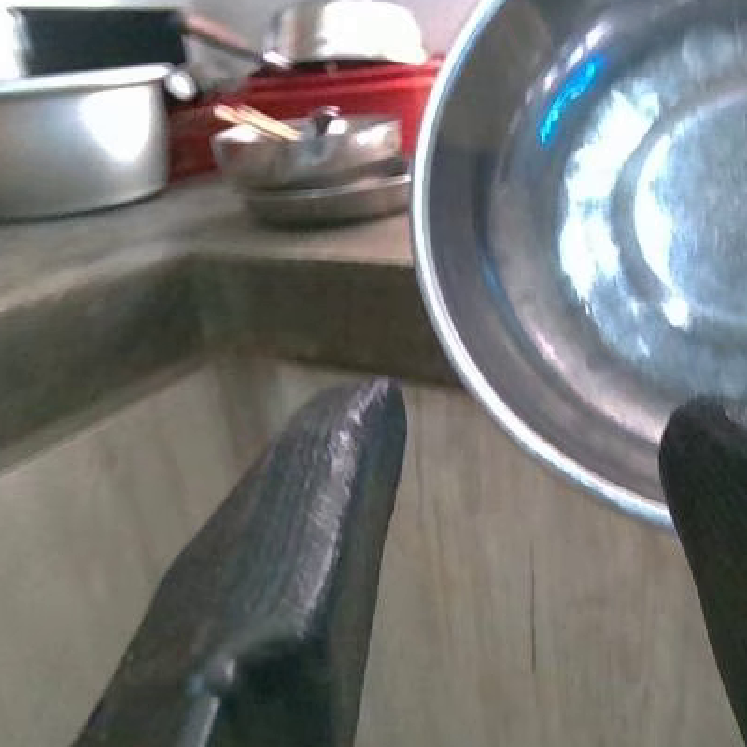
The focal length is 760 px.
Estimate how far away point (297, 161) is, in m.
0.559
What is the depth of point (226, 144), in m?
0.585
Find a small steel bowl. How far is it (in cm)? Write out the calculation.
Position in the image: (340, 148)
Opposite edges: (215, 159), (401, 141)
Size in the image = sqrt((401 - 215)**2 + (159 - 141)**2) = 187 px
True size ~ 14.7 cm
Distance = focal length * true size / size in the image = 760 * 14.7 / 187 = 59.7 cm
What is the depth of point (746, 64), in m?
0.174
